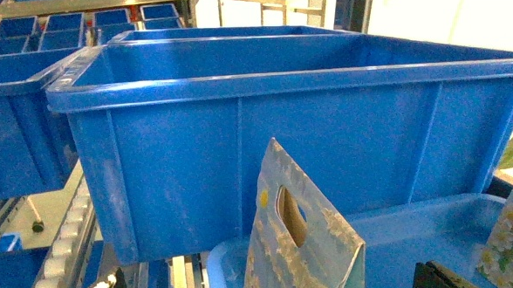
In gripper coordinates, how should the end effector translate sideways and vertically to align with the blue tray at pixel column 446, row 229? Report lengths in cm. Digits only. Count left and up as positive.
-22.4, -16.2
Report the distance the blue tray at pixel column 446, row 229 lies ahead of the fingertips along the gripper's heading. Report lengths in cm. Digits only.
24.3
